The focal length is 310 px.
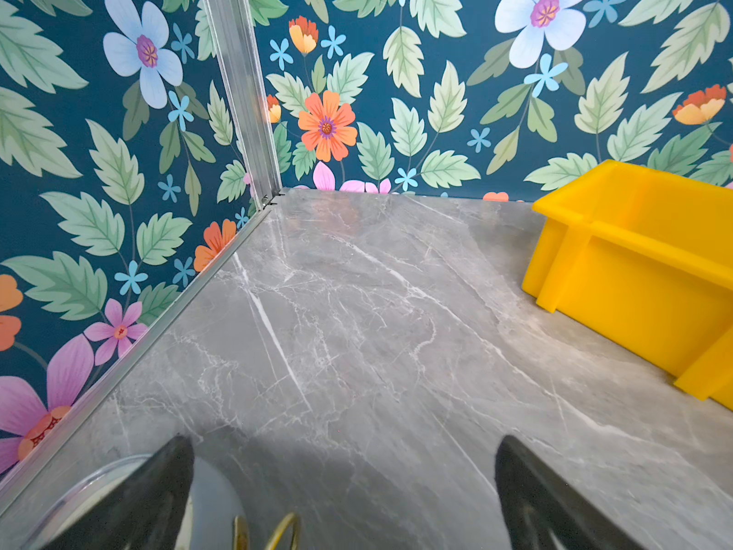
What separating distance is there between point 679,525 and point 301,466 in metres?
0.192

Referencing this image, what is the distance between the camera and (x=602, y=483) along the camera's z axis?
6.76 inches

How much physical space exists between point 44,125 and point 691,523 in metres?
0.455

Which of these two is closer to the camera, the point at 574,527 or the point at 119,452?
the point at 574,527

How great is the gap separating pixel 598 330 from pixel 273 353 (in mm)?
250

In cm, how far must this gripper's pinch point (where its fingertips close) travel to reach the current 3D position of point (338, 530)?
9.3

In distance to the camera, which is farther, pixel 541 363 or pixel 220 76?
pixel 220 76

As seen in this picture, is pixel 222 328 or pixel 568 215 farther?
pixel 222 328

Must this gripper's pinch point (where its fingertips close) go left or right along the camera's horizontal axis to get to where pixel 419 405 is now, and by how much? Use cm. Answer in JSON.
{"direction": "right", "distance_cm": 4.1}

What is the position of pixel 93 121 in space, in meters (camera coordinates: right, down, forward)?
(-0.229, -0.120, 0.244)

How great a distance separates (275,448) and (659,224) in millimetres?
343

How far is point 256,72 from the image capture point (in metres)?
0.416

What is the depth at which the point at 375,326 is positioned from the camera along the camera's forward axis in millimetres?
261

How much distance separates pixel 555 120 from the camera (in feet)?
1.269

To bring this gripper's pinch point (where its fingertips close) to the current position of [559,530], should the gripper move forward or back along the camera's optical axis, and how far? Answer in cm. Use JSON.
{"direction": "back", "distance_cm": 2.5}

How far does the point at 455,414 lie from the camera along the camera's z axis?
0.201 metres

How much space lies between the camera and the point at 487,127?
0.405m

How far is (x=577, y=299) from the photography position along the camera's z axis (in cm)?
24.3

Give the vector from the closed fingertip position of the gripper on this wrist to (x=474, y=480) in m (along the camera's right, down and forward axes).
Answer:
(0.066, 0.055, 0.079)

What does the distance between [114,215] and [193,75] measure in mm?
181

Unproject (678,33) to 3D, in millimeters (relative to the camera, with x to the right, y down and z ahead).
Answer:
(309, -225, 328)

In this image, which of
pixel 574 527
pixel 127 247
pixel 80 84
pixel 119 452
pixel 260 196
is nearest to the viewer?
pixel 574 527

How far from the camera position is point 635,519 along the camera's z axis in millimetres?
160

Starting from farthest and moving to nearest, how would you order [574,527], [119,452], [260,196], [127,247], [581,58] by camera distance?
1. [260,196]
2. [581,58]
3. [127,247]
4. [119,452]
5. [574,527]

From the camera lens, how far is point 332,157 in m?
0.473

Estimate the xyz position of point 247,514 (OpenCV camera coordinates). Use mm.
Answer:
(-64, 119, 158)

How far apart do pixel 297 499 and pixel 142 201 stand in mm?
291
